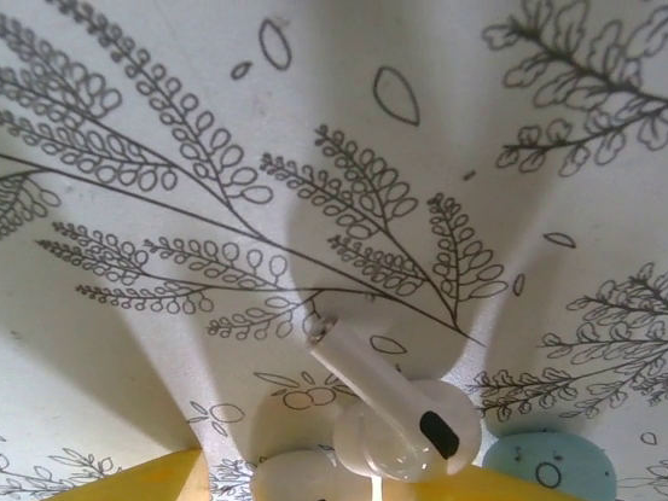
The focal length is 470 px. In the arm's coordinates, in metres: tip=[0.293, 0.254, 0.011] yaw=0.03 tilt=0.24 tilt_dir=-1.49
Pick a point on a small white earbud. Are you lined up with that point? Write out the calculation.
Small white earbud: pixel (301, 488)
Where the gripper would land: (295, 469)
Gap right in the image ≈ 0.001 m
Gap up in the image ≈ 0.003 m
Image right, in the arm's axes = (cos(yaw), sin(yaw)) = (cos(0.03), sin(0.03)) = (1.000, 0.030)
Image up, in the arm's axes = (-sin(yaw), cos(yaw)) = (-0.030, 1.000)
Move = gap right × image right + gap up × image up = 0.001 × (1.000, 0.030) + 0.003 × (-0.030, 1.000) = (0.001, 0.003) m
New position = tip + move = (0.293, 0.254) + (0.001, 0.003) = (0.294, 0.257) m
Distance to move = √(0.001² + 0.003²) = 0.003 m
Lined up (within 0.02 m)? 0.003 < 0.02, so yes
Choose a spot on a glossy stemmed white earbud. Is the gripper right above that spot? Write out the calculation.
Glossy stemmed white earbud: pixel (413, 431)
Where the gripper would land: (295, 469)
Gap right in the image ≈ 0.015 m
Gap up in the image ≈ 0.033 m
Image right, in the arm's axes = (cos(yaw), sin(yaw)) = (cos(0.03), sin(0.03)) = (1.000, 0.030)
Image up, in the arm's axes = (-sin(yaw), cos(yaw)) = (-0.030, 1.000)
Move = gap right × image right + gap up × image up = 0.015 × (1.000, 0.030) + 0.033 × (-0.030, 1.000) = (0.014, 0.033) m
New position = tip + move = (0.293, 0.254) + (0.014, 0.033) = (0.307, 0.287) m
Distance to move = √(0.014² + 0.033²) = 0.036 m
Lined up (within 0.02 m)? 0.036 ≥ 0.02, so no
